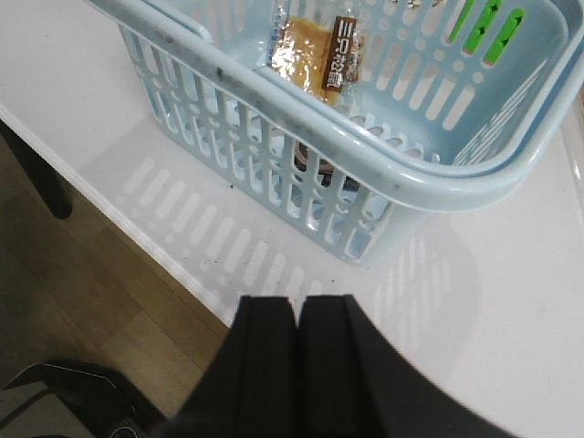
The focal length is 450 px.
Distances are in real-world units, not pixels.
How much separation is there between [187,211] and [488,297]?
0.270 metres

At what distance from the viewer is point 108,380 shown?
2.966 ft

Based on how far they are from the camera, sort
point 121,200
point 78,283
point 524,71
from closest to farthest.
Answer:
point 524,71
point 121,200
point 78,283

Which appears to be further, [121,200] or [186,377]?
[186,377]

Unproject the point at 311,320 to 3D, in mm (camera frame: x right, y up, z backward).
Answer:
(5, -26, -105)

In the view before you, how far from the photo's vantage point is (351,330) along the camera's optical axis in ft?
0.321

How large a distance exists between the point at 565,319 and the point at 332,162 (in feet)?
0.940

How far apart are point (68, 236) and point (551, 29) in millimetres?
1125

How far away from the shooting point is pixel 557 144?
1.566ft

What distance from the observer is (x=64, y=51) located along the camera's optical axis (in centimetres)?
47.2

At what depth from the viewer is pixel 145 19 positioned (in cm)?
24.5

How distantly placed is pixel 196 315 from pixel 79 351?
10.35 inches

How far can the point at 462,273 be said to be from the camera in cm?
39.4

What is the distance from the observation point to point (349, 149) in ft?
0.709

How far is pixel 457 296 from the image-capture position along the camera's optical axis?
383 millimetres

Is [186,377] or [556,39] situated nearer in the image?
[556,39]

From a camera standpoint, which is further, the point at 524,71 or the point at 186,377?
the point at 186,377

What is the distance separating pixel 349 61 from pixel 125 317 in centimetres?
87.8

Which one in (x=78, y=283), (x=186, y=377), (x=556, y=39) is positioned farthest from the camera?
(x=78, y=283)

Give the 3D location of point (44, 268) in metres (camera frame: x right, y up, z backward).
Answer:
(-0.593, -0.146, -1.097)

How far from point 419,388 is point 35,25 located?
552mm

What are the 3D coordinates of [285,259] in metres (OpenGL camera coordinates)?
(-0.004, -0.044, -0.383)

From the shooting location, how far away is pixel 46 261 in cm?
110.6
